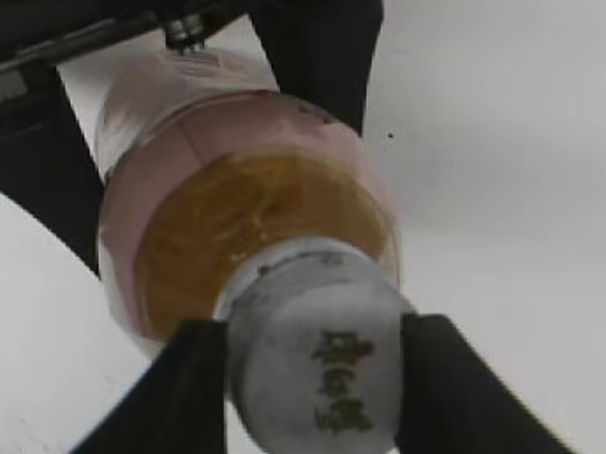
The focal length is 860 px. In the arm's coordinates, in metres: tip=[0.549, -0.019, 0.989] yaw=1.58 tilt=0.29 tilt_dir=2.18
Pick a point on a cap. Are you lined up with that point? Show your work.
Cap: pixel (321, 377)
Where the gripper would land: (320, 385)
Gap right in the image ≈ -0.003 m
Gap up in the image ≈ 0.006 m
Image right, in the arm's axes = (cos(yaw), sin(yaw)) = (cos(1.58), sin(1.58)) = (-0.009, 1.000)
Image up, in the arm's axes = (-sin(yaw), cos(yaw)) = (-1.000, -0.009)
Move = gap right × image right + gap up × image up = -0.003 × (-0.009, 1.000) + 0.006 × (-1.000, -0.009) = (-0.006, -0.003) m
Target = tip + move = (0.549, -0.019) + (-0.006, -0.003) = (0.543, -0.022) m
Length of the move = √((-0.006)² + (-0.003)²) = 0.007 m
Lined up (within 0.02 m)? 0.007 < 0.02, so yes
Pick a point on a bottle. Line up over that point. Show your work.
Bottle: pixel (256, 210)
Where the gripper would land: (320, 385)
Gap right in the image ≈ -0.004 m
Gap up in the image ≈ 0.019 m
Image right, in the arm's axes = (cos(yaw), sin(yaw)) = (cos(1.58), sin(1.58)) = (-0.009, 1.000)
Image up, in the arm's axes = (-sin(yaw), cos(yaw)) = (-1.000, -0.009)
Move = gap right × image right + gap up × image up = -0.004 × (-0.009, 1.000) + 0.019 × (-1.000, -0.009) = (-0.019, -0.004) m
Target = tip + move = (0.549, -0.019) + (-0.019, -0.004) = (0.530, -0.023) m
Length of the move = √((-0.019)² + (-0.004)²) = 0.019 m
Lined up already (within 0.02 m)? 0.019 < 0.02, so yes
